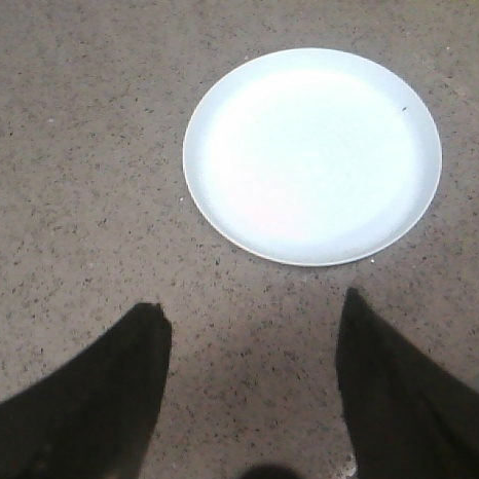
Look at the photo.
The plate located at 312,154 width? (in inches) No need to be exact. 7
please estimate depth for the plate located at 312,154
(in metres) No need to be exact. 0.38
